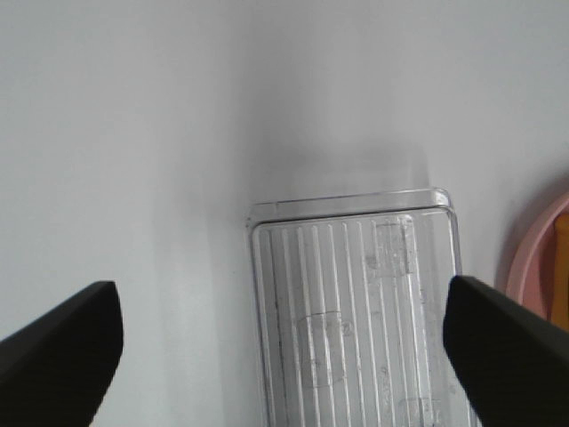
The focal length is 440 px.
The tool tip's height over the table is 7.6 in.
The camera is 12.4 in above the table.
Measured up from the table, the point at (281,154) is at 0.0 in.
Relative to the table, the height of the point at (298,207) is 1.5 in.
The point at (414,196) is 1.6 in above the table.
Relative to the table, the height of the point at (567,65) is 0.0 in.
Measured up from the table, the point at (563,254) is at 0.6 in.
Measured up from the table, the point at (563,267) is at 0.6 in.
